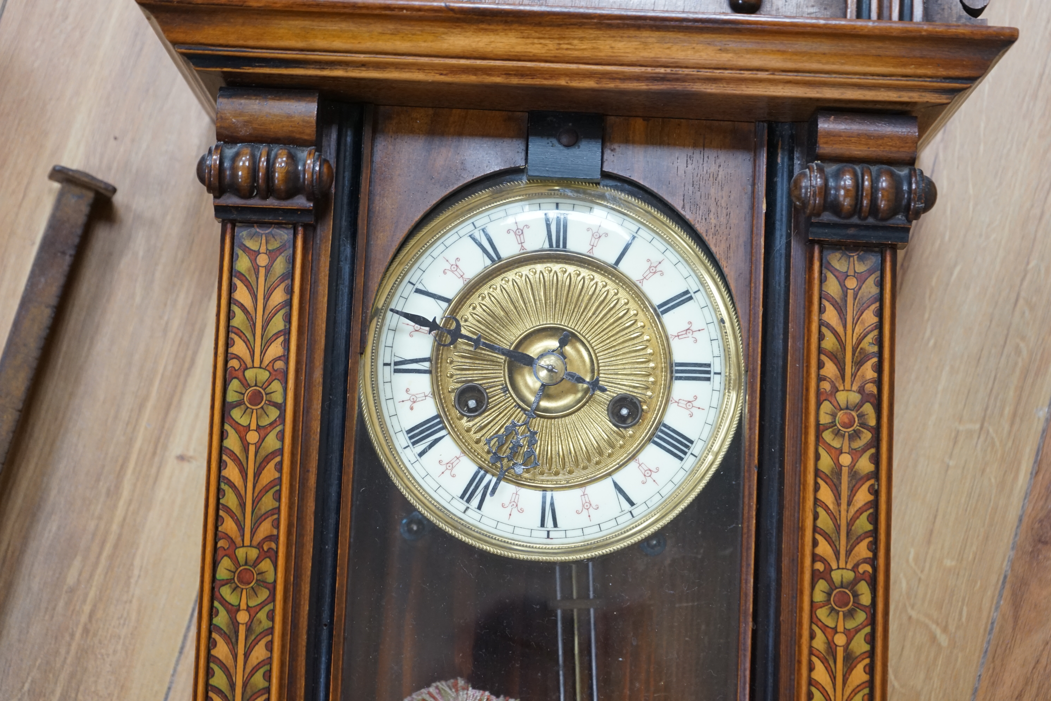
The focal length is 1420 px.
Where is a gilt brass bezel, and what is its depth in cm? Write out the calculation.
Position in the image: (682, 250)
Edge pixels: (360, 376), (742, 364)
Size in the image = sqrt((742 - 360)**2 + (376 - 364)**2) = 382 px
Physical size ~ 16.3 cm
Distance from the camera = focal length * physical size / size in the image = 1420 * 16.3 / 382 = 60.6 cm
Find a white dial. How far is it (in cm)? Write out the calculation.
Position in the image: (615, 478)
Edge pixels: (429, 516), (684, 235)
Size in the image = sqrt((684 - 429)**2 + (516 - 235)**2) = 379 px
Physical size ~ 16.2 cm
Distance from the camera = focal length * physical size / size in the image = 1420 * 16.2 / 379 = 60.7 cm
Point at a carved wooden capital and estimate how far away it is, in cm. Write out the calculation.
Position in the image: (863, 191)
Edge pixels: (791, 188), (936, 196)
Size in the image = sqrt((936 - 791)**2 + (196 - 188)**2) = 145 px
Physical size ~ 5.9 cm
Distance from the camera = focal length * physical size / size in the image = 1420 * 5.9 / 145 = 57.8 cm
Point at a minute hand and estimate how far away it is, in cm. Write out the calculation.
Position in the image: (463, 336)
Edge pixels: (391, 310), (535, 361)
Size in the image = sqrt((535 - 391)**2 + (361 - 310)**2) = 153 px
Physical size ~ 6.5 cm
Distance from the camera = focal length * physical size / size in the image = 1420 * 6.5 / 153 = 60.3 cm
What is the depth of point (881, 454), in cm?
57.7
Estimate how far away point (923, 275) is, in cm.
70.2
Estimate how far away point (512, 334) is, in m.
0.61
